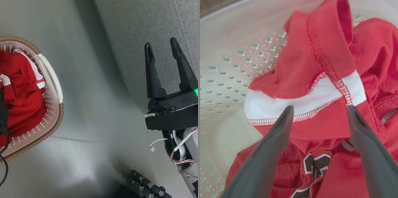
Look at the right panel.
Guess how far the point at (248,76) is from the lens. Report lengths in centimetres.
Looks like 16.9 cm.
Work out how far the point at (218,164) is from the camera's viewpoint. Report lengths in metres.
0.194 m.
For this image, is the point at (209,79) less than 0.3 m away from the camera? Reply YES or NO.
YES
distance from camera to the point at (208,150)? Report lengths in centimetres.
The camera is 19.4 cm from the point at (208,150).
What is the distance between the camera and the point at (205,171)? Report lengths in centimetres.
Somewhere near 17.9 cm.
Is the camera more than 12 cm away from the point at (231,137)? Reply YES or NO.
YES
